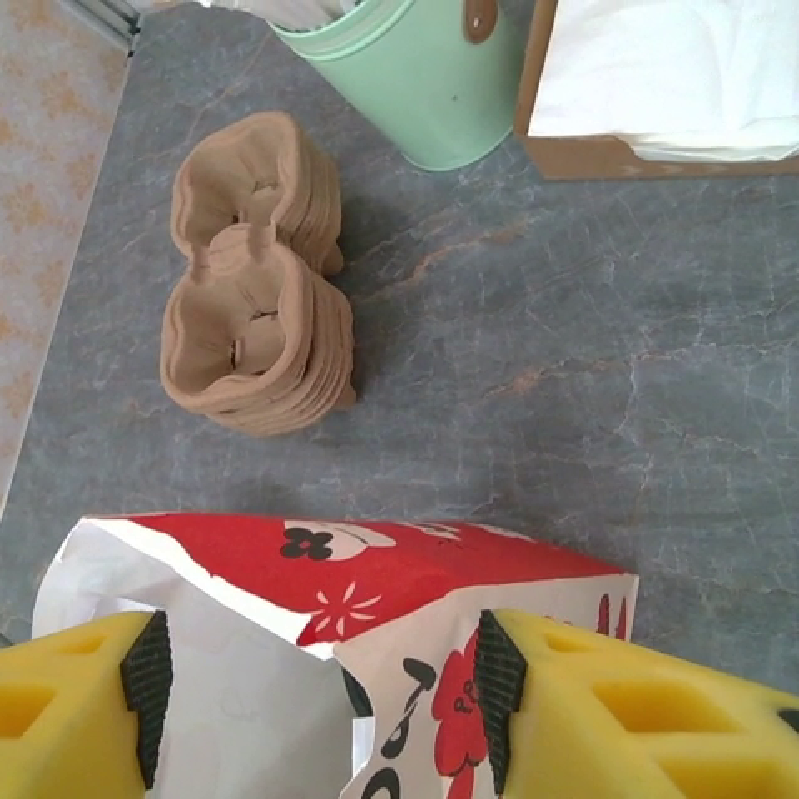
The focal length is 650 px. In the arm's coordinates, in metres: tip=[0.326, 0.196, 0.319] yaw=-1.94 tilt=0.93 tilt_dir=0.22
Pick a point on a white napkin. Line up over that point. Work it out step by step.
White napkin: at (688, 79)
Where the gripper would land: (680, 592)
Error right in the picture ≈ 0.046 m
Error up in the picture ≈ 0.252 m
Picture right, in the arm's axes = (cos(yaw), sin(yaw)) = (cos(-1.94), sin(-1.94)) = (-0.361, -0.933)
Picture up, in the arm's axes = (-sin(yaw), cos(yaw)) = (0.933, -0.361)
Move = error right × picture right + error up × picture up = 0.046 × (-0.361, -0.933) + 0.252 × (0.933, -0.361) = (0.219, -0.134) m
New position = tip + move = (0.326, 0.196) + (0.219, -0.134) = (0.545, 0.062) m
Distance to move = √(0.219² + (-0.134)²) = 0.257 m
Lined up before the move (within 0.02 m)? 0.257 ≥ 0.02, so no
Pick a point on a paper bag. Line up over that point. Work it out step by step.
Paper bag: at (273, 603)
Where the gripper would land: (680, 592)
Error right in the picture ≈ -0.052 m
Error up in the picture ≈ 0.002 m
Picture right, in the arm's axes = (cos(yaw), sin(yaw)) = (cos(-1.94), sin(-1.94)) = (-0.361, -0.933)
Picture up, in the arm's axes = (-sin(yaw), cos(yaw)) = (0.933, -0.361)
Move = error right × picture right + error up × picture up = -0.052 × (-0.361, -0.933) + 0.002 × (0.933, -0.361) = (0.021, 0.048) m
New position = tip + move = (0.326, 0.196) + (0.021, 0.048) = (0.347, 0.244) m
Distance to move = √(0.021² + 0.048²) = 0.052 m
Lined up before the move (within 0.02 m)? 0.052 ≥ 0.02, so no
